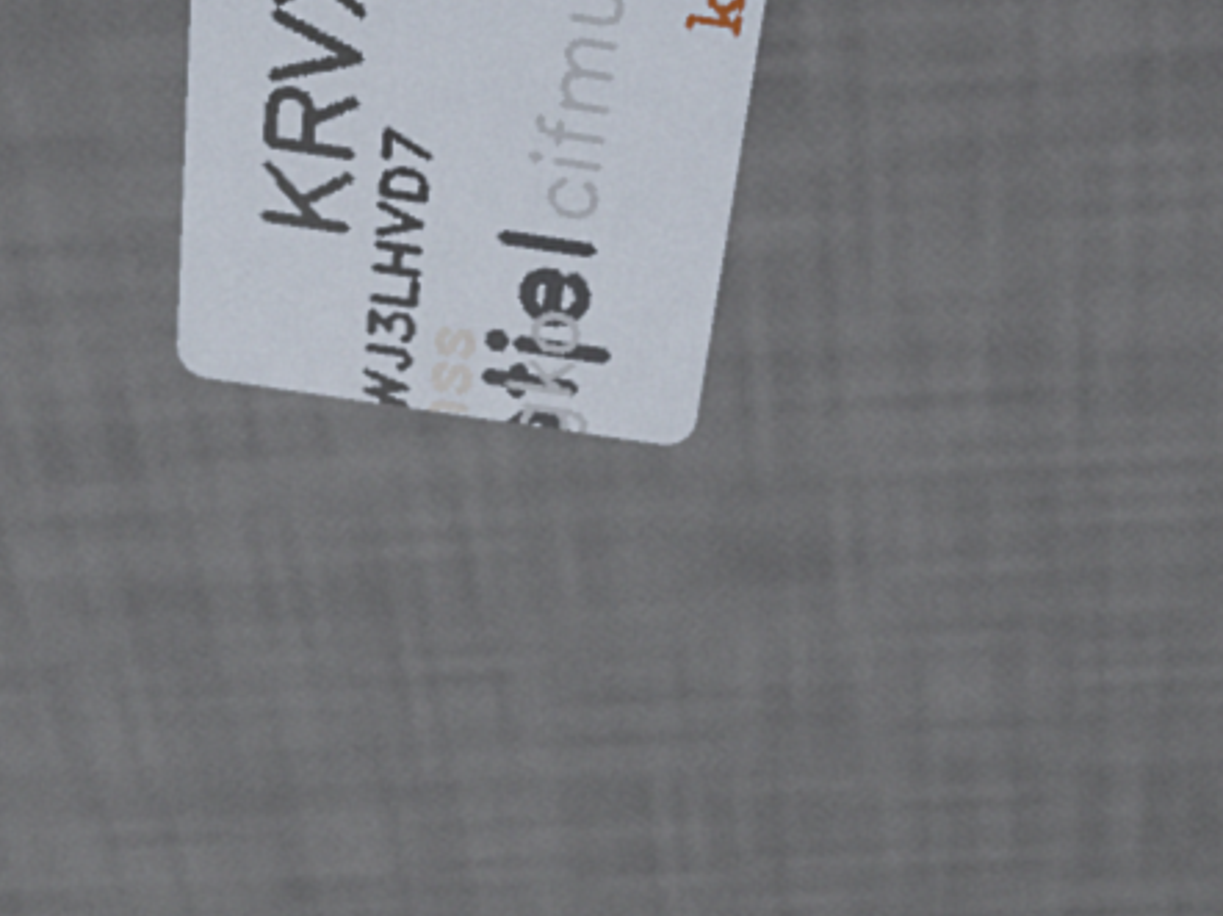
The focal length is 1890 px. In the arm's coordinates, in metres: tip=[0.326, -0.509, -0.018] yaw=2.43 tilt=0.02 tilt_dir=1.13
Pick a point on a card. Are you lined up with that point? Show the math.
Card: pixel (482, 4)
Spot straight below the gripper: (673, 238)
Gap right in the image: about -0.018 m
Gap up in the image: about 0.024 m
Image right, in the arm's axes = (cos(yaw), sin(yaw)) = (cos(2.43), sin(2.43)) = (-0.757, 0.653)
Image up, in the arm's axes = (-sin(yaw), cos(yaw)) = (-0.653, -0.757)
Move = gap right * image right + gap up * image up = -0.018 * (-0.757, 0.653) + 0.024 * (-0.653, -0.757) = (-0.002, -0.030) m
Goal = tip + move = (0.326, -0.509) + (-0.002, -0.030) = (0.324, -0.539) m
Length of the move = sqrt((-0.002)^2 + (-0.030)^2) = 0.030 m
Lined up (within 0.02 m)? 0.030 >= 0.02, so no
